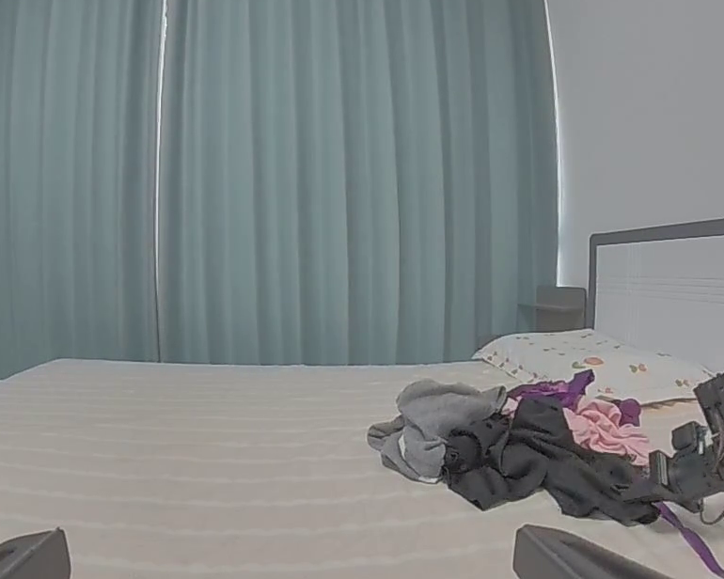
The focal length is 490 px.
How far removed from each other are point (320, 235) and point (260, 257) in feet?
0.843

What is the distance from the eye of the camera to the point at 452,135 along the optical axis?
201.9cm

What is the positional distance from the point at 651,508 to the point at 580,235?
58.84 inches

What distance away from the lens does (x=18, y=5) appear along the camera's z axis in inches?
69.14

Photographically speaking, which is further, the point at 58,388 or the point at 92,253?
the point at 92,253

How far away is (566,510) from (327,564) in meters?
0.336

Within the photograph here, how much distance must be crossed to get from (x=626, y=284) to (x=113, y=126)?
81.22 inches

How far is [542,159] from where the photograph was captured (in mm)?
2064

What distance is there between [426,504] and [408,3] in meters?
2.042

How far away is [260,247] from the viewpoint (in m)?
1.947

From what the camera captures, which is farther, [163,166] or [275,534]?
[163,166]

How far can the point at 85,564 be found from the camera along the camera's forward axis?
422 mm

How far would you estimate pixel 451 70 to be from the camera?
2005 millimetres

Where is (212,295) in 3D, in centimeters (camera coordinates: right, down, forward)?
(-60.8, 2.3, 193.3)

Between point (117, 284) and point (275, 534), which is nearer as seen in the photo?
point (275, 534)

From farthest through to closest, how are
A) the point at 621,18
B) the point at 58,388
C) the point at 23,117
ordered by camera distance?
the point at 23,117 → the point at 621,18 → the point at 58,388

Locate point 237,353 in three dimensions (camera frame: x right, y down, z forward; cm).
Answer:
(-51.2, 26.6, 195.6)

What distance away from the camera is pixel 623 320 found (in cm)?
154.7

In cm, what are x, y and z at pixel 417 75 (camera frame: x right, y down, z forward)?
(25.1, -90.4, 198.8)

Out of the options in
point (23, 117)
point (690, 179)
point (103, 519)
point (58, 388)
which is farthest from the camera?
point (23, 117)

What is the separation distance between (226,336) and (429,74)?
4.595ft

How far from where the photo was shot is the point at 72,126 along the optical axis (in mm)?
1819

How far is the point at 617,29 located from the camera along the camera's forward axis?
1.534 meters
